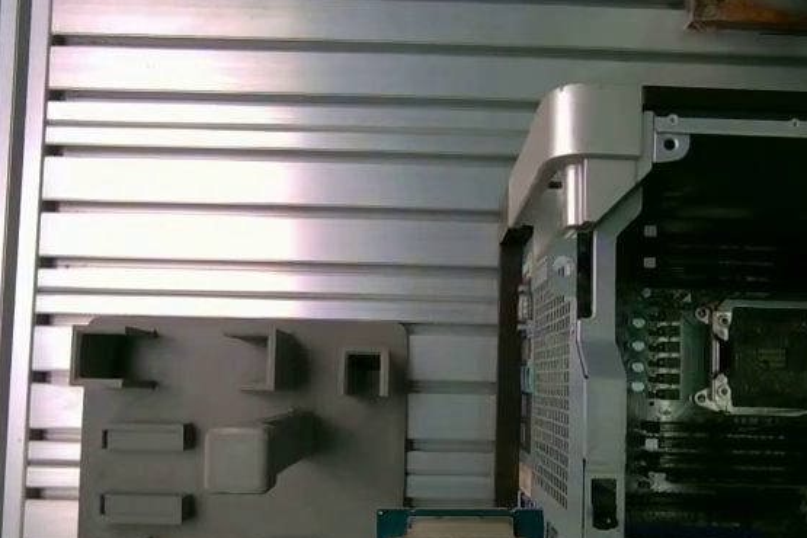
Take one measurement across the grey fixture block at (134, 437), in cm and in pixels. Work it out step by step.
Physical size ≈ 5.9 cm
Edge pixels: (102, 437), (192, 437)
Size in pixels = 192 − 102 = 90 px
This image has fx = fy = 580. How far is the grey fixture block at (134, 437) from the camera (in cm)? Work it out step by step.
Depth = focal length × physical size ÷ size in pixels = 580 × 5.9 ÷ 90 = 38.0 cm
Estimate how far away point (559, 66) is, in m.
0.406
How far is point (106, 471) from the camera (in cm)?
38.4
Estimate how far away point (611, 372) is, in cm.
22.7
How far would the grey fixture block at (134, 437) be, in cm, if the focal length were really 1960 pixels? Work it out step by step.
Depth = focal length × physical size ÷ size in pixels = 1960 × 5.9 ÷ 90 = 128.5 cm
